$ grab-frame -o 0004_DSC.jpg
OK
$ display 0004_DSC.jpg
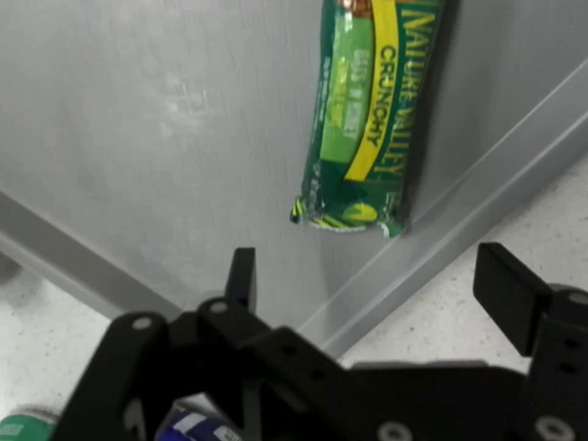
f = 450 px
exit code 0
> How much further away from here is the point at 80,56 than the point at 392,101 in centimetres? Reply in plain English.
2.8 centimeters farther.
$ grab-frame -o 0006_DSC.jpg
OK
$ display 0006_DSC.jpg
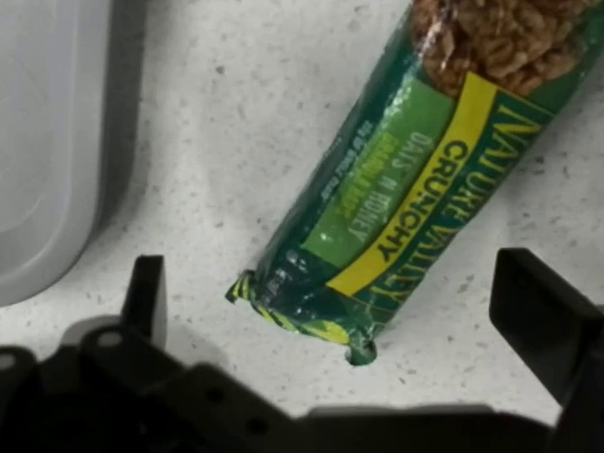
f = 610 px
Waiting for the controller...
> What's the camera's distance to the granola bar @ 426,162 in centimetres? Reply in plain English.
Close to 15.3 centimeters.
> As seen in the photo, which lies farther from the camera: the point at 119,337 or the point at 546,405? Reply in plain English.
Looks like the point at 546,405.
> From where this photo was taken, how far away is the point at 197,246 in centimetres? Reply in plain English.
Its depth is about 19.5 centimeters.
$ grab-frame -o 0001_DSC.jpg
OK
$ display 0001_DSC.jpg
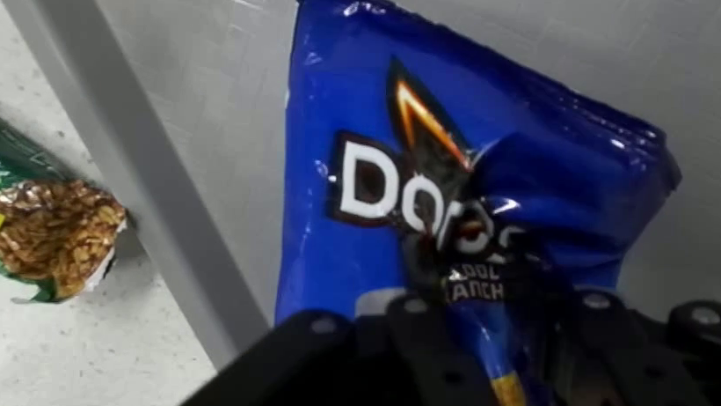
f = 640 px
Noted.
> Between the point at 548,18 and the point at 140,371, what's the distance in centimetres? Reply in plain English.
roughly 20.7 centimeters
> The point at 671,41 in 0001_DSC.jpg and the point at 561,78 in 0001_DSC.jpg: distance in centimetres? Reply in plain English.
Around 3.1 centimeters.
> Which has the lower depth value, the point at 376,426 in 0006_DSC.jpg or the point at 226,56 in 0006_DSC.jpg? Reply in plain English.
It looks like the point at 376,426 in 0006_DSC.jpg is nearer.
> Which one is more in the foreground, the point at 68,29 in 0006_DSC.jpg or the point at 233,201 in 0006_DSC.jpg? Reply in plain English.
The point at 68,29 in 0006_DSC.jpg.
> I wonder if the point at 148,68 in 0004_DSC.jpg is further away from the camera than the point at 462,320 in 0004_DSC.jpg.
No
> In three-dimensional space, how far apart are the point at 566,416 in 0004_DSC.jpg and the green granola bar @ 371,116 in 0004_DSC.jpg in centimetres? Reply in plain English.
The distance is about 11.7 centimeters.
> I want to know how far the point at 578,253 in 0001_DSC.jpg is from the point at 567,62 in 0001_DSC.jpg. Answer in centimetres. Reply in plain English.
roughly 6.9 centimeters
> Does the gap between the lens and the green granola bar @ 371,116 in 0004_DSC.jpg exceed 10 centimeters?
Yes
